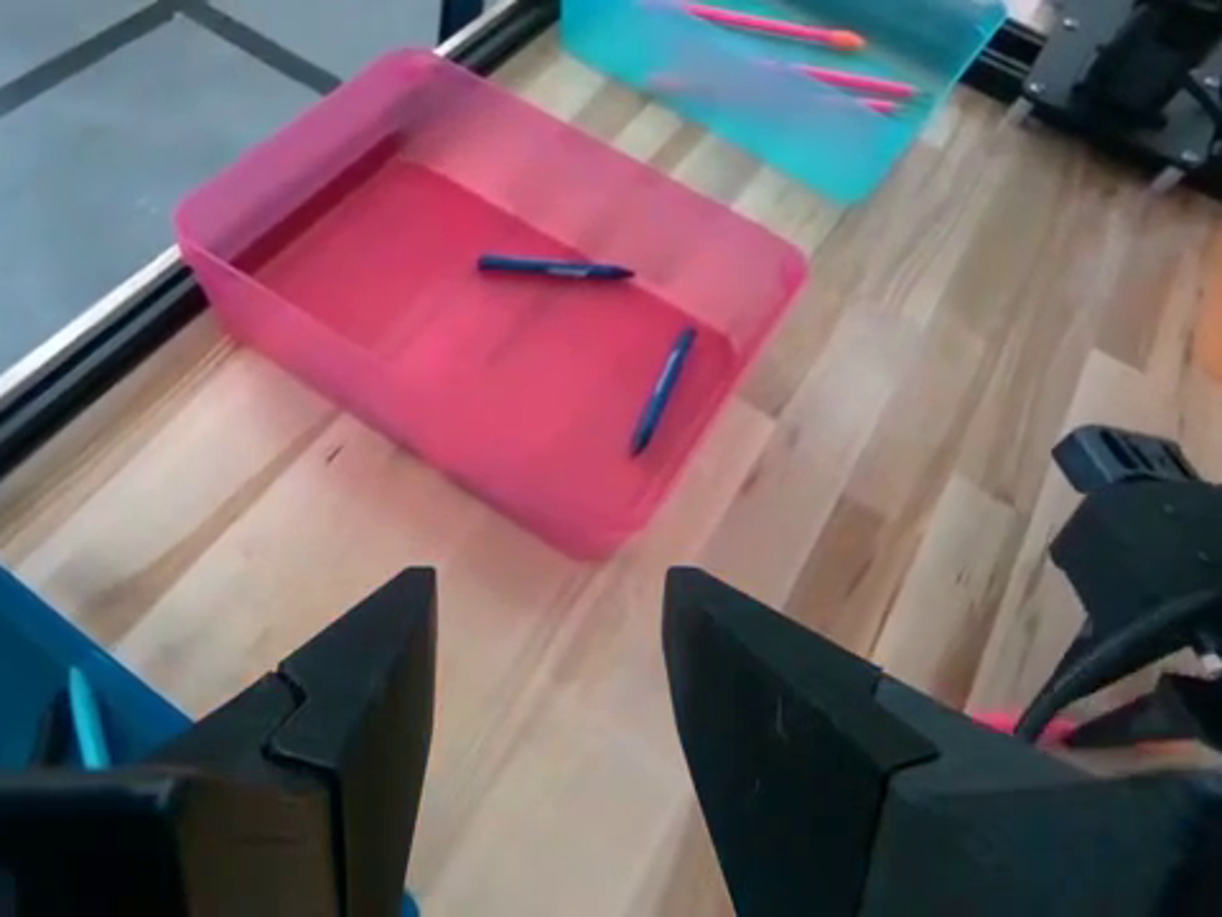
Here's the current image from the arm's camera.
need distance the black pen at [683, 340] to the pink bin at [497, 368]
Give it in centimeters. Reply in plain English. Straight-line distance, the black pen at [683, 340] to the pink bin at [497, 368]: 10 centimeters.
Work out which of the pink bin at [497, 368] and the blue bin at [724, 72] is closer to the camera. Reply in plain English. Comparing the pink bin at [497, 368] with the blue bin at [724, 72], the nearer to the camera is the pink bin.
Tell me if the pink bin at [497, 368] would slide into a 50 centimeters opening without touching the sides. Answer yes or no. yes
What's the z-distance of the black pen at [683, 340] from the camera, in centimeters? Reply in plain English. Seen from the camera, the black pen at [683, 340] lies at a depth of 45 centimeters.
